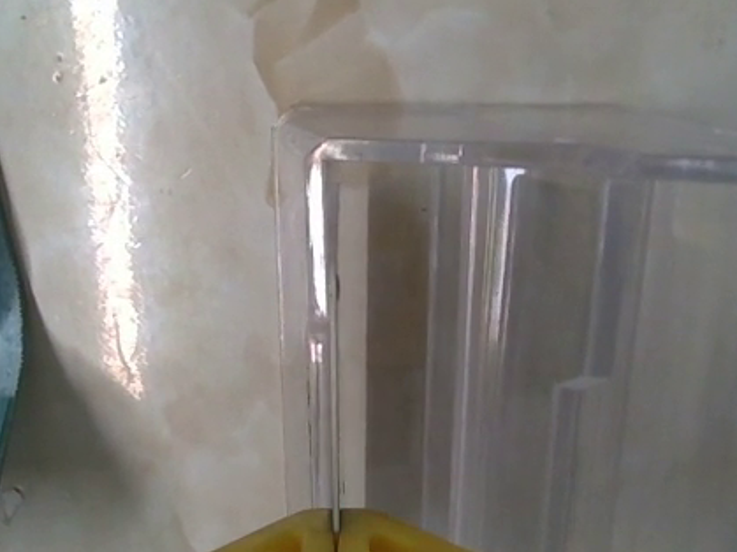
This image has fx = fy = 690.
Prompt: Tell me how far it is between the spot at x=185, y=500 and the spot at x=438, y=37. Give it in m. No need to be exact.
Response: 0.11 m.

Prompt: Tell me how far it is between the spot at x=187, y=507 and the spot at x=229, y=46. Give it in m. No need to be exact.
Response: 0.10 m.

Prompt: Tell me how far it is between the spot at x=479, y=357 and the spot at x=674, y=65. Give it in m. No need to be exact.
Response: 0.06 m.

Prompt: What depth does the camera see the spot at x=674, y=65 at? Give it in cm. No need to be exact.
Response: 12 cm.

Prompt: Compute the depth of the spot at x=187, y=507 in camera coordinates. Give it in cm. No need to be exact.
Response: 16 cm.

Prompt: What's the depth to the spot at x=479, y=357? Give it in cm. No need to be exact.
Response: 14 cm.

